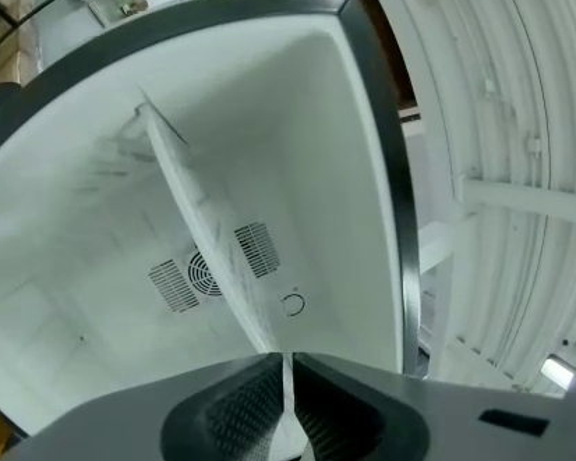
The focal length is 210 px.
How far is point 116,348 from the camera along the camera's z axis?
26.7 cm

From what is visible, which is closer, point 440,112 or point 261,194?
point 261,194

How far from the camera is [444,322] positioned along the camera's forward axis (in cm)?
180.6

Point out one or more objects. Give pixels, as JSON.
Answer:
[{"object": "shelf", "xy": [201, 216]}]

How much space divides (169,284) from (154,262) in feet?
0.13

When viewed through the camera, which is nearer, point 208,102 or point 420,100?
point 208,102

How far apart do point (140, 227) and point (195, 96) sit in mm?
207

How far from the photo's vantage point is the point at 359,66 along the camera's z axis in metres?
0.10

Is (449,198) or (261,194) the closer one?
(261,194)

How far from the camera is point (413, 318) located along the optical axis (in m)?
0.15

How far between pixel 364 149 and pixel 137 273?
31.9 centimetres

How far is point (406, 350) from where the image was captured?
162mm

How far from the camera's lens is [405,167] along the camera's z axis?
0.12m

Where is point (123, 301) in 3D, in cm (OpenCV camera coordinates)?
(-25.3, 10.3, 26.3)

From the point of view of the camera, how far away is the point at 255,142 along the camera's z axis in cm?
27.2

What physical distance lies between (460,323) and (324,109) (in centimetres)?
280.3

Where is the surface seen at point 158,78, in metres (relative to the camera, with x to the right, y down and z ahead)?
(-0.065, -0.079, 0.087)

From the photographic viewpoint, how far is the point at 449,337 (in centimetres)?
186.8
